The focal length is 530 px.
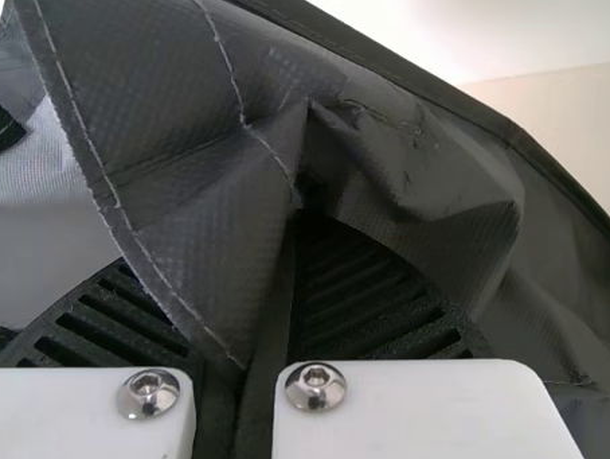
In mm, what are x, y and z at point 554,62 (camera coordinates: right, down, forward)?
(215, -144, 445)

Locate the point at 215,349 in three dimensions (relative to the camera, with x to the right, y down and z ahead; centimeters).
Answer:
(-1.4, 1.8, 8.3)

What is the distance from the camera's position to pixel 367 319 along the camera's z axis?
8.7 cm

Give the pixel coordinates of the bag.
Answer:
(195, 72)

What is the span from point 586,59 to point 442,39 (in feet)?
0.408

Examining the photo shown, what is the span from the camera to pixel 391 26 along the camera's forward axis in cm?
49.5

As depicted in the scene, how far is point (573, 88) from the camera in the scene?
43.9cm

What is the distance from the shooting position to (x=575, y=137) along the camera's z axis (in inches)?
16.55

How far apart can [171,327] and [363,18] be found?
48.0 centimetres

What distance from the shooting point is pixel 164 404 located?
0.067 meters

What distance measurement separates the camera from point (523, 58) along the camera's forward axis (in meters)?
0.457

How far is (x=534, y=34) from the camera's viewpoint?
16.47 inches

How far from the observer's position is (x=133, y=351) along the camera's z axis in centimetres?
8.0
